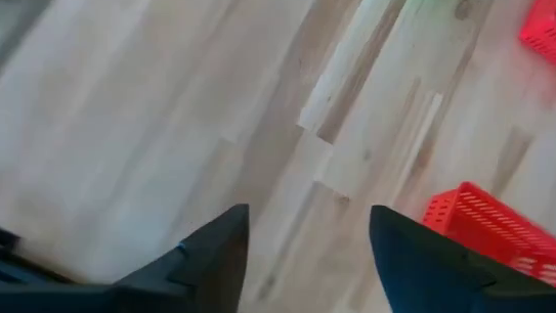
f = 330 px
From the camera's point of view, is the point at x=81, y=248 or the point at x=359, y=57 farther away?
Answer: The point at x=359, y=57 is farther.
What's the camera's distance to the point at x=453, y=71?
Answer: Approximately 14.8 inches.
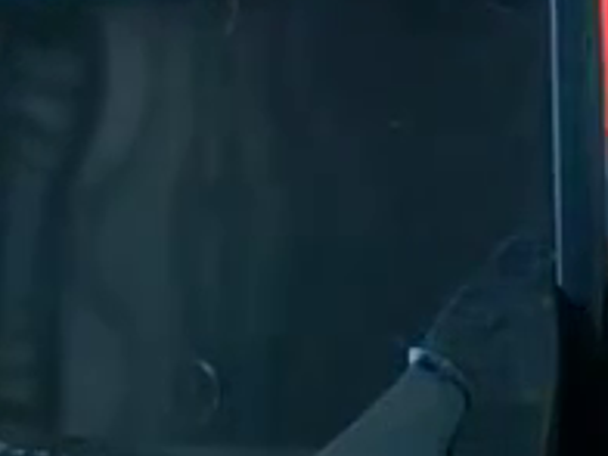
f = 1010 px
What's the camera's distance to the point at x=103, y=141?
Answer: Approximately 7.7 inches.
